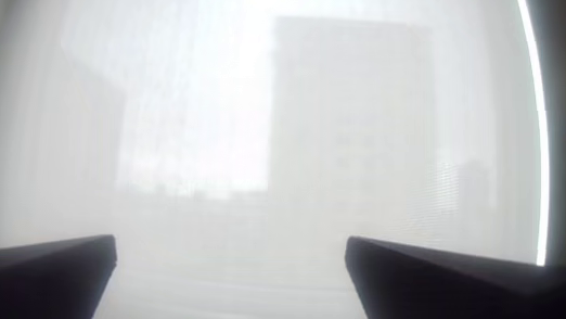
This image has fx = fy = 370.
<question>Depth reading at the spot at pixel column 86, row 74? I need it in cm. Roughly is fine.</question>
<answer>74</answer>
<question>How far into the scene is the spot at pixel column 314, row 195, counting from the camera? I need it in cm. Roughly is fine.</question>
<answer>70</answer>
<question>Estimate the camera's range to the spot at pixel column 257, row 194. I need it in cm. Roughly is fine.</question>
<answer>71</answer>
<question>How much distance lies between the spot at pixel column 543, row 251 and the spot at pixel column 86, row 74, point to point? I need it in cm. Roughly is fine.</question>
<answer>111</answer>
